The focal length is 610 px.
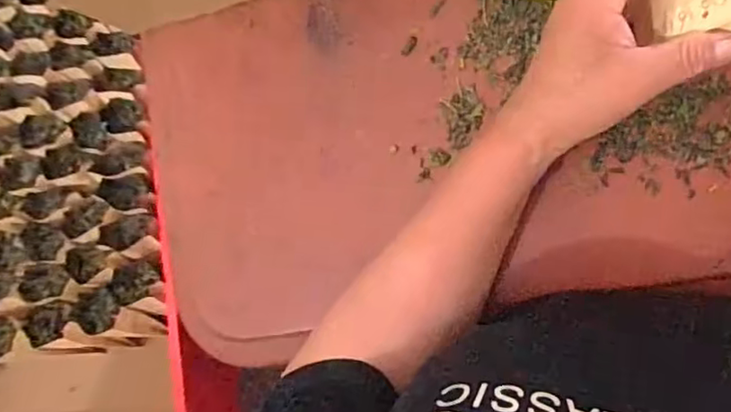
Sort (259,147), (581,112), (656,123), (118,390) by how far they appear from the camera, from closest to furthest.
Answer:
(581,112), (656,123), (259,147), (118,390)

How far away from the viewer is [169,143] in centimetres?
49.6

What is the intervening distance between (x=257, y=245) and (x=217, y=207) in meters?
0.041

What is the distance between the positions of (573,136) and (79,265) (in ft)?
1.490

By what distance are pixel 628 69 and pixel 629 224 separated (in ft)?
0.387

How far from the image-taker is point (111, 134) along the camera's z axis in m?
0.597

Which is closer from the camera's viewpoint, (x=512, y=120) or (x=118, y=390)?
(x=512, y=120)

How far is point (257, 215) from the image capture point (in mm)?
466

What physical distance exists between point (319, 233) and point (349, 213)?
2.7 centimetres

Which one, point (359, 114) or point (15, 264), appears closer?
point (359, 114)

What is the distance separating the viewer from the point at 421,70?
42.0 centimetres

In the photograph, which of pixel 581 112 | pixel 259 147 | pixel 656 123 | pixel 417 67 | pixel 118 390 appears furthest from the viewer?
pixel 118 390

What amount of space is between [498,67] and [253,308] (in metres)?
0.246

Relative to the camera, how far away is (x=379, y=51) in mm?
436

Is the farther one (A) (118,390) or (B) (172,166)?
(A) (118,390)

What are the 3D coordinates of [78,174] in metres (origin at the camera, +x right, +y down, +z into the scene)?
(-0.245, -0.029, 0.594)

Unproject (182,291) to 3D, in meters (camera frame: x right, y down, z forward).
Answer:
(-0.132, 0.063, 0.495)

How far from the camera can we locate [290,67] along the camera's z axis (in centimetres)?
45.9

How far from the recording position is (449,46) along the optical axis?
1.354ft

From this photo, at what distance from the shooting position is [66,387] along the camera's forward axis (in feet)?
2.190

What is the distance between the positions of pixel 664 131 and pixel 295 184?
0.257 m

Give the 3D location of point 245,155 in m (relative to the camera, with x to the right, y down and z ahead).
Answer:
(-0.083, -0.038, 0.468)

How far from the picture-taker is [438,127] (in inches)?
16.47
